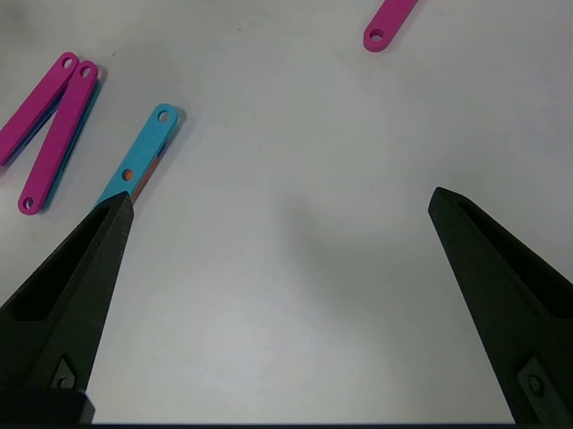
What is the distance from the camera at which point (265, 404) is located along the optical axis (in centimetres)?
24.0

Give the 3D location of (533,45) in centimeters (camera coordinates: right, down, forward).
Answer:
(15.6, -10.8, 26.3)

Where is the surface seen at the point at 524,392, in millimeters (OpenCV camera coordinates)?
(49, 37, 83)

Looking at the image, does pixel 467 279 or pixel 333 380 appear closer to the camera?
pixel 467 279

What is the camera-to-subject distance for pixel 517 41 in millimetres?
264

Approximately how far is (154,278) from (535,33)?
0.978ft

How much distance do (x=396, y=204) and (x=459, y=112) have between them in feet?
0.24

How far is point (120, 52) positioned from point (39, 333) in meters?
0.29

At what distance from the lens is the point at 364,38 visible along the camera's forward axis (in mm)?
271

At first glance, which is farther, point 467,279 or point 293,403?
point 293,403

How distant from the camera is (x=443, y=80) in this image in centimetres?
26.6

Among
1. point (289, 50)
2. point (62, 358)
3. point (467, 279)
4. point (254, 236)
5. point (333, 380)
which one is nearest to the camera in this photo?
point (62, 358)

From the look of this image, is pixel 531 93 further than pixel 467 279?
Yes

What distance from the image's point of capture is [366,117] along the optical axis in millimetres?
267

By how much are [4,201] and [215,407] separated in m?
0.23

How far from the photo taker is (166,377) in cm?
25.1

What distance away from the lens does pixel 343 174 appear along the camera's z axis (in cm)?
26.2

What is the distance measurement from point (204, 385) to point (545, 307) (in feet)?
0.70

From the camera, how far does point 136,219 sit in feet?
0.90

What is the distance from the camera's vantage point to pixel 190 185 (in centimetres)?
27.4

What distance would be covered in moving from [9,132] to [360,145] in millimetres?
272

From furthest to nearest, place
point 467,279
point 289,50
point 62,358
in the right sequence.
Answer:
point 289,50
point 467,279
point 62,358

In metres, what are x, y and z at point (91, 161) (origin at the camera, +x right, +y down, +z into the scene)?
(-0.152, -0.041, 0.289)
